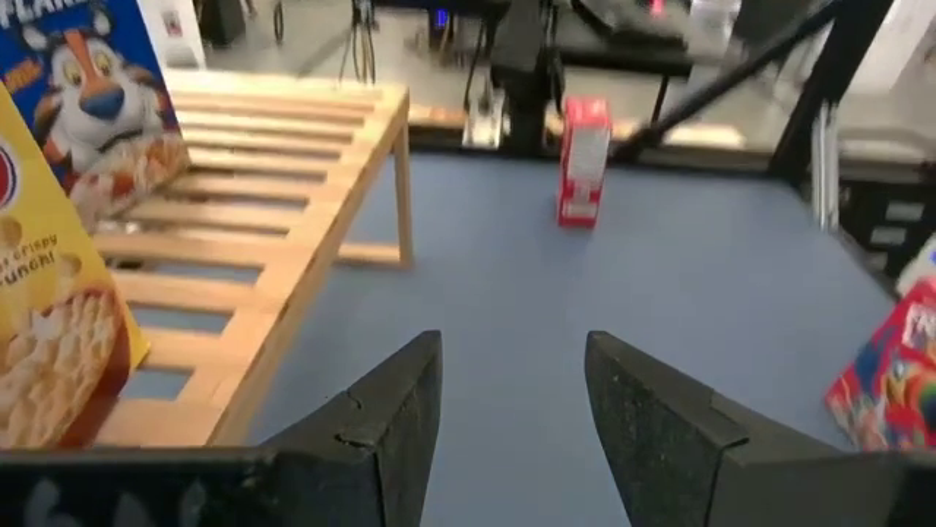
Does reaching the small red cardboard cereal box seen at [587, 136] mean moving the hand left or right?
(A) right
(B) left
A
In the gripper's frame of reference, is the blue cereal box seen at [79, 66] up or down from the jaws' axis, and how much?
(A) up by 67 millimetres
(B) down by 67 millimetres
A
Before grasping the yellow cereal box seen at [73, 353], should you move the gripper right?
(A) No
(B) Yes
A
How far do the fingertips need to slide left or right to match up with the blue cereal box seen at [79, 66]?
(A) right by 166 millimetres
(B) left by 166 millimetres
B
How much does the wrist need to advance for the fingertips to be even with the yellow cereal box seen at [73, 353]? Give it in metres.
0.012 metres
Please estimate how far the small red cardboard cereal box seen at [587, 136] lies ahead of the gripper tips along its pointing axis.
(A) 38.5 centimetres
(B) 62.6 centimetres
A
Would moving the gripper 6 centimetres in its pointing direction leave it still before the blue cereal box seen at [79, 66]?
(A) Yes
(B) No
A
